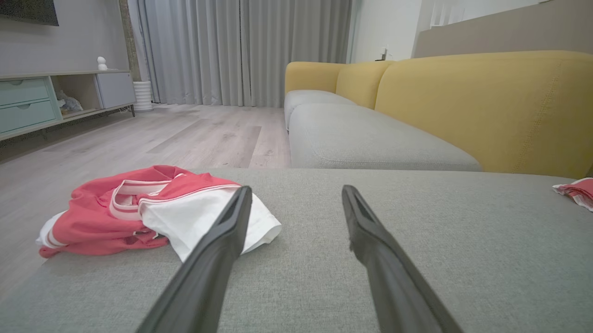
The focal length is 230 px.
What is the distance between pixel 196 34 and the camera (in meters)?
3.250

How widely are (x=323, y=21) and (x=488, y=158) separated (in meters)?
3.410

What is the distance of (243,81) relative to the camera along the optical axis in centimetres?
355.8

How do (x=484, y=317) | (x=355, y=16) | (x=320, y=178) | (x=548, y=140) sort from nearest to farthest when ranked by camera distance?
(x=484, y=317)
(x=320, y=178)
(x=548, y=140)
(x=355, y=16)

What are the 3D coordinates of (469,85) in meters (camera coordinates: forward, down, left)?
(0.814, -0.338, -0.641)

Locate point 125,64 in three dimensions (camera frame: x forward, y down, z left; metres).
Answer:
(2.815, -1.446, 2.201)

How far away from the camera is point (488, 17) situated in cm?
105.4

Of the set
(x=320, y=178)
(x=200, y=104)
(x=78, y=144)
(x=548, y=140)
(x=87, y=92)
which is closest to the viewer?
(x=320, y=178)

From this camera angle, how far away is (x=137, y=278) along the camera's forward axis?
0.214 meters

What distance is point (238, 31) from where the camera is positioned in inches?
128.75

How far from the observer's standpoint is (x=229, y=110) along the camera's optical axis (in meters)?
3.248

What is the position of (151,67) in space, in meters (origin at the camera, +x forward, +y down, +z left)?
(3.378, -1.662, 2.212)

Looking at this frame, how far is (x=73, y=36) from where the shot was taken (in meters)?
2.053

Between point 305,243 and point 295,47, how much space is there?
3.752 m

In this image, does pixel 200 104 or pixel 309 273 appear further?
pixel 200 104

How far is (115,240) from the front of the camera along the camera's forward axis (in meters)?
0.237

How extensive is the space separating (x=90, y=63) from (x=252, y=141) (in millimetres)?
2058

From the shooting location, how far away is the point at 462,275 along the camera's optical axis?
0.730 ft

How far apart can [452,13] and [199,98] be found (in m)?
3.388

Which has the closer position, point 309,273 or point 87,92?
point 309,273

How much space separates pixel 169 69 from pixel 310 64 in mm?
2241

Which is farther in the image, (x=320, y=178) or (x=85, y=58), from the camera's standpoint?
(x=85, y=58)

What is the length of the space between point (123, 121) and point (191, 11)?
194.3 centimetres
